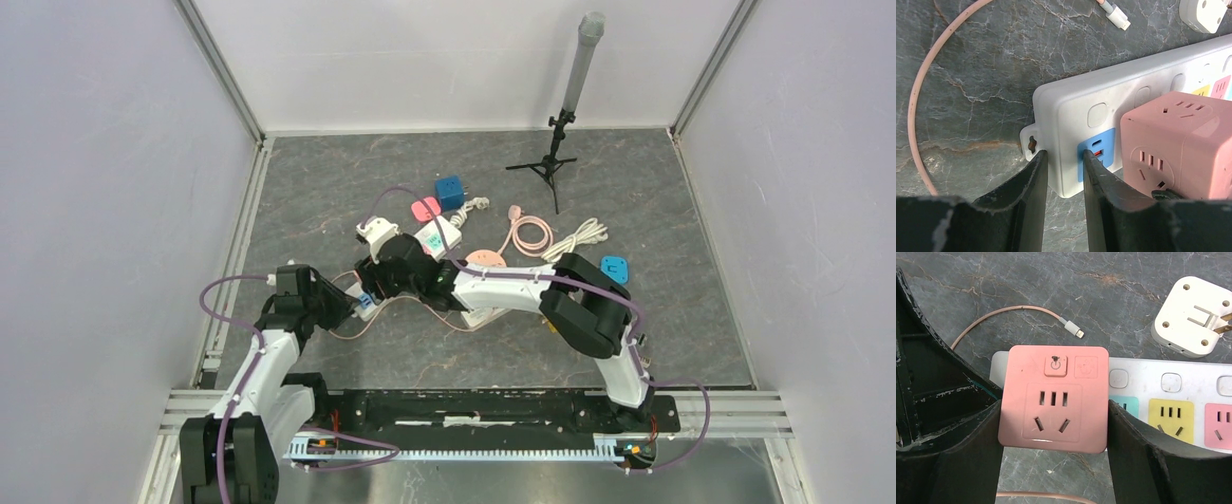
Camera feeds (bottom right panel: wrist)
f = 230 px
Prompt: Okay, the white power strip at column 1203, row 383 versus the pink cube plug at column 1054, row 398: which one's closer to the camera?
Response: pink cube plug

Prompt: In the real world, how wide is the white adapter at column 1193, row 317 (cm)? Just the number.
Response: 5.5

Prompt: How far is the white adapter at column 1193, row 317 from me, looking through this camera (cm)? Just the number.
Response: 19.9

